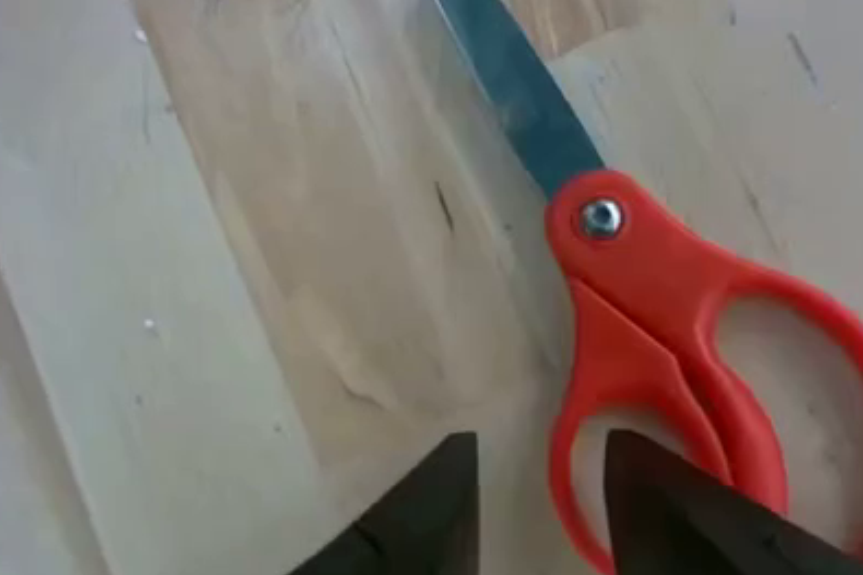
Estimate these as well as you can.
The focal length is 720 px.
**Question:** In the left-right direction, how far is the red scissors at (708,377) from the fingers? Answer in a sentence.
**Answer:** The left/right gap between the gripper fingers and the red scissors at (708,377) measures 0.9 inches right.

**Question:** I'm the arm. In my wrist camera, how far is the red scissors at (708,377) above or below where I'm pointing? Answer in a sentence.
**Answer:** In the tool frame, the up-or-down offset from the tool line to the red scissors at (708,377) is 0.5 inches up.

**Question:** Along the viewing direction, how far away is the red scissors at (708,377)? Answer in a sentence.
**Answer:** In camera coordinates, the red scissors at (708,377) have a depth of 4.4 inches.

